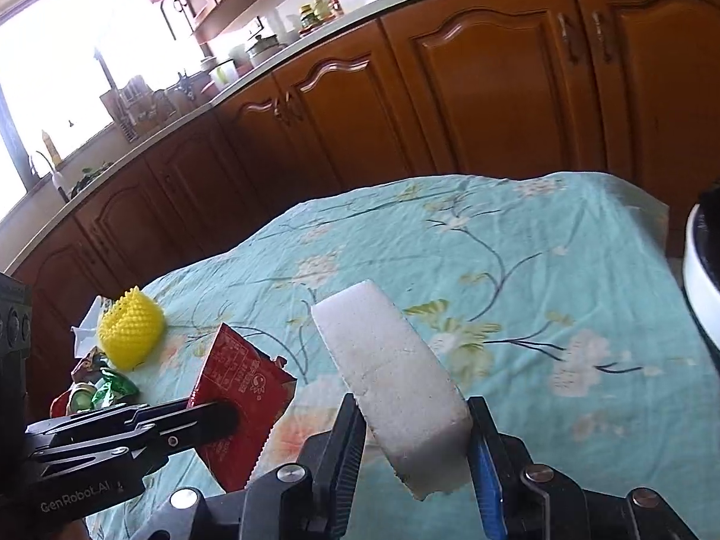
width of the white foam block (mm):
27
